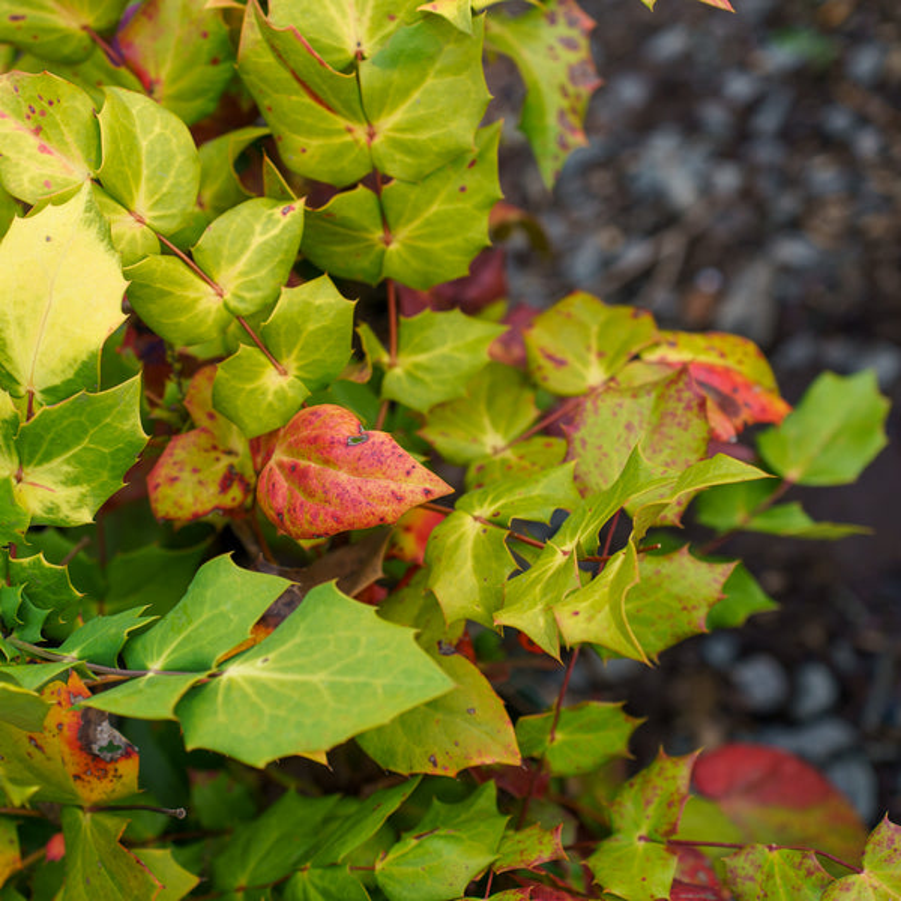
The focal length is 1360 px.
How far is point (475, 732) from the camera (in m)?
0.35
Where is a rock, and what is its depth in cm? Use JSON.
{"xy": [813, 691], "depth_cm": 62.0}
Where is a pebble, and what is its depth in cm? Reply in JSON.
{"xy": [760, 682], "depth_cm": 63.0}
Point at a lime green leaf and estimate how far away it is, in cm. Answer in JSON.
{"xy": [313, 684], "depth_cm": 30.9}
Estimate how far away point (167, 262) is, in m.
0.35
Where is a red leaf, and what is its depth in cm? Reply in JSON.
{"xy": [340, 476], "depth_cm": 33.4}
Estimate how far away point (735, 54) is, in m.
0.81
